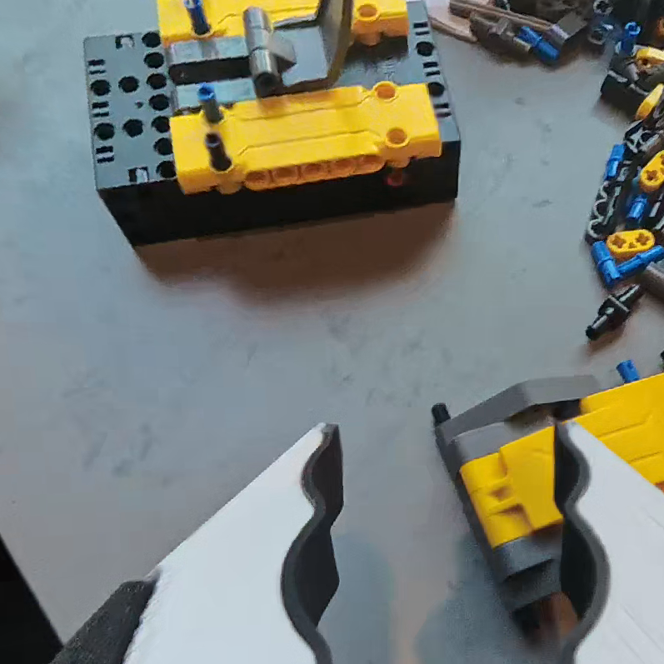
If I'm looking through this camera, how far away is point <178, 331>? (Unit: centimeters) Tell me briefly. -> Approximately 22.1 centimeters.
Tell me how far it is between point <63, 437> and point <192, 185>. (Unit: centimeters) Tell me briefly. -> Straight line: 7.9 centimeters.
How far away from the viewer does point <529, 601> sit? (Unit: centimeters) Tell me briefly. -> Around 15.7 centimeters.
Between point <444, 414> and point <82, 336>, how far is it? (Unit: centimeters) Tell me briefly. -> 11.1 centimeters
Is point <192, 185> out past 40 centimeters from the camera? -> No
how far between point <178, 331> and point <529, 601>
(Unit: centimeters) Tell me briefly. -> About 13.2 centimeters apart.
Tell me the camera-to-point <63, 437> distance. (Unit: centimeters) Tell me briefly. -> 20.6 centimeters from the camera.
